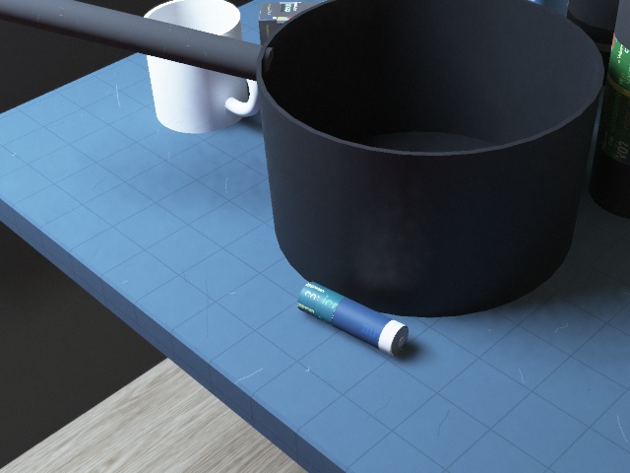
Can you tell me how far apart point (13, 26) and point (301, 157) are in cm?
60.3

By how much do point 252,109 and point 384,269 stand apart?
0.205 metres

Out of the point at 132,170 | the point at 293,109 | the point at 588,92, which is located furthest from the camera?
the point at 132,170

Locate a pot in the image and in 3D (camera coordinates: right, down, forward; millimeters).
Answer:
[405,101], at (64, -96, 695)

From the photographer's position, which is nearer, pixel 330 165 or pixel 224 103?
pixel 330 165

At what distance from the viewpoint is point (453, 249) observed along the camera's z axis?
532mm

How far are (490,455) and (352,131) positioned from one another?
288 millimetres

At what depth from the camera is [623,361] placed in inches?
20.97

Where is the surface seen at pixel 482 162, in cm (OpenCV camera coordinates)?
(8.5, -3.8, 49.6)

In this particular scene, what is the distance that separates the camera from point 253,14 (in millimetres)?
879

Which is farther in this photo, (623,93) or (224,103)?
(224,103)

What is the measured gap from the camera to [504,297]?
567mm

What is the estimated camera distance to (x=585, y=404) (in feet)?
1.673

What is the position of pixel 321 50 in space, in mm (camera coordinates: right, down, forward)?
(4, -123, 646)

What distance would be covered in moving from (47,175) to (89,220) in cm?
6.6

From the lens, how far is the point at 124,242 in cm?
63.1

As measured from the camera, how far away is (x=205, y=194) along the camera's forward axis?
66.8 cm

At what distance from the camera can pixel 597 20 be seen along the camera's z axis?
0.755 m
